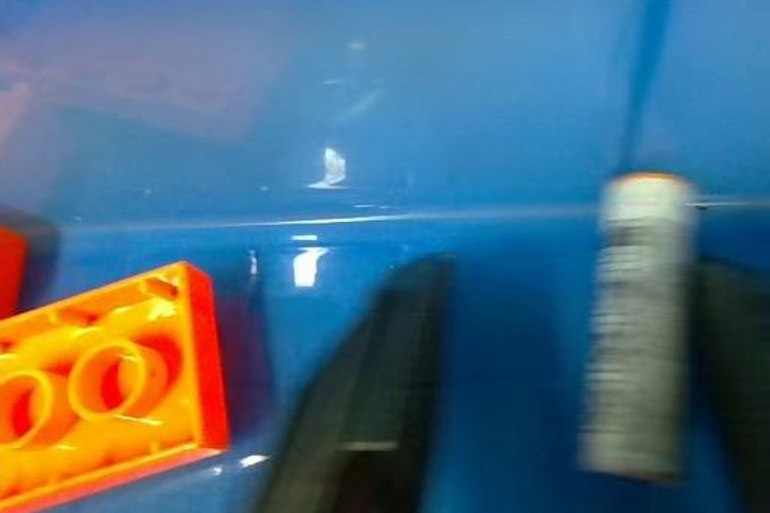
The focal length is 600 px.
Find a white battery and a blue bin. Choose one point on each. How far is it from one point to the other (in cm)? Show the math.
White battery: at (639, 350), depth ≈ 9.1 cm
Blue bin: at (485, 79), depth ≈ 8.4 cm
Difference across the image ≈ 4.6 cm
Depth difference = 9.1 - 8.4 = 0.7 cm
Straight-line distance = sqrt(difference across the image^2 + depth difference^2) = sqrt(4.6^2 + 0.7^2) = 4.7 cm
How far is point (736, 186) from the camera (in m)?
0.101
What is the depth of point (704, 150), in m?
0.097
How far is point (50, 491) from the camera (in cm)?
9.7
